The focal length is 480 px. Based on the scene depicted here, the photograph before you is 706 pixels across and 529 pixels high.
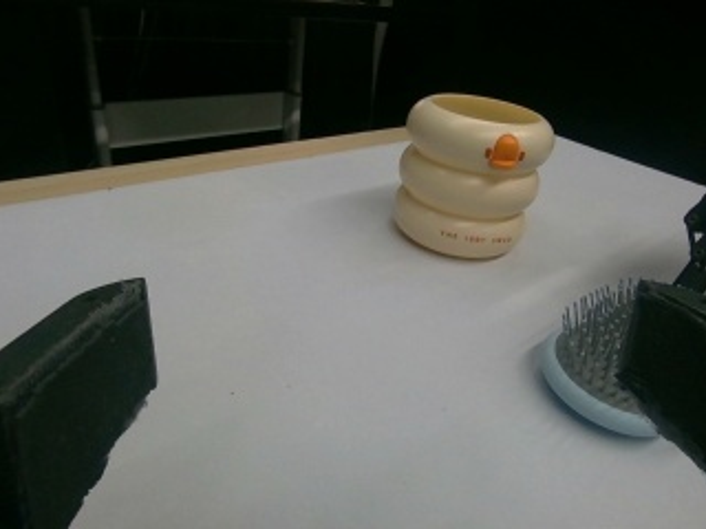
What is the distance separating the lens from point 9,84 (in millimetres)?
1109

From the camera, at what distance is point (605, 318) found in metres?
0.25

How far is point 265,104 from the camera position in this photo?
6.058 ft

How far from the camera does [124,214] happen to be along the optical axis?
35.2cm

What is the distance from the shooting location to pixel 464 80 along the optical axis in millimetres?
1495

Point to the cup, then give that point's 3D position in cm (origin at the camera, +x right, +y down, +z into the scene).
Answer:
(473, 175), at (8.0, -5.9, 31.8)

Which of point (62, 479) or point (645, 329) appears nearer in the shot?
point (62, 479)

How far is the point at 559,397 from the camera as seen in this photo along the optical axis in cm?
24.8

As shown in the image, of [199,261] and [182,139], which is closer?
[199,261]

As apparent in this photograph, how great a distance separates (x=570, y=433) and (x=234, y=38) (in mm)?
1714

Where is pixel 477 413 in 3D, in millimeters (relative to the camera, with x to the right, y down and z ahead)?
(60, 72, 232)

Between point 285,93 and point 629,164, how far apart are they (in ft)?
4.83

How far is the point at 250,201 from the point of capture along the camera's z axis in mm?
396

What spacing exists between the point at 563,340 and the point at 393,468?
0.12 m

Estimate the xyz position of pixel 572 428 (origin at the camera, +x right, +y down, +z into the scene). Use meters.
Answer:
(0.106, 0.079, 0.231)

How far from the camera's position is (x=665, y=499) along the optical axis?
0.670 feet

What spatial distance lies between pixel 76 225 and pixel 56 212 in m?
0.03

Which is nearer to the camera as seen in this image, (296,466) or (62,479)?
(62,479)
